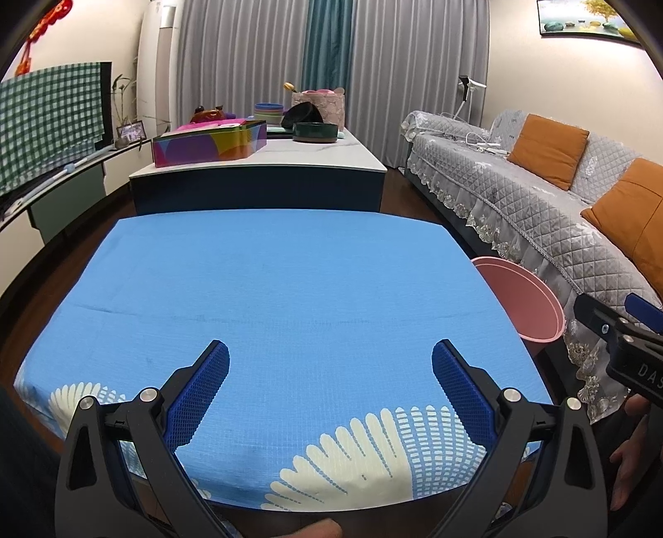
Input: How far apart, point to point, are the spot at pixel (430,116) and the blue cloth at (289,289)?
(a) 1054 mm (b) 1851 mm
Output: b
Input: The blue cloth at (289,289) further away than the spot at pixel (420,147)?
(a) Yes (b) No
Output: b
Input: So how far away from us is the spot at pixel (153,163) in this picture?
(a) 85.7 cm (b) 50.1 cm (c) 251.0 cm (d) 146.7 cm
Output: b
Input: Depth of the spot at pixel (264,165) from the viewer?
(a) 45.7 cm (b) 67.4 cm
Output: a
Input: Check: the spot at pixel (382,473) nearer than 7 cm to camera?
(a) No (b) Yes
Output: a
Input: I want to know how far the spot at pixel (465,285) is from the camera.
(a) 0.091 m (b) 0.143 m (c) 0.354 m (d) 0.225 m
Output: c
